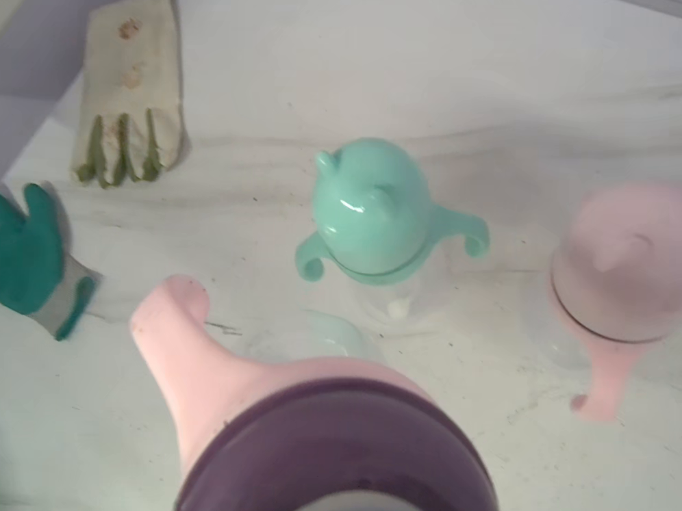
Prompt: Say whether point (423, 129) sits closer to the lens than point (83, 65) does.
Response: yes

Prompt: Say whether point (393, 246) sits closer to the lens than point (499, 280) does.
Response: yes

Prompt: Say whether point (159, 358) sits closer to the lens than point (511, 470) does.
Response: yes

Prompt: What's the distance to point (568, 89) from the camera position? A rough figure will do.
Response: 430 mm

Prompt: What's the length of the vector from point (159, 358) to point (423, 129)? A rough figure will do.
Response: 388 mm

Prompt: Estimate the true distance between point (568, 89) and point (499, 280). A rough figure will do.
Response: 179 mm

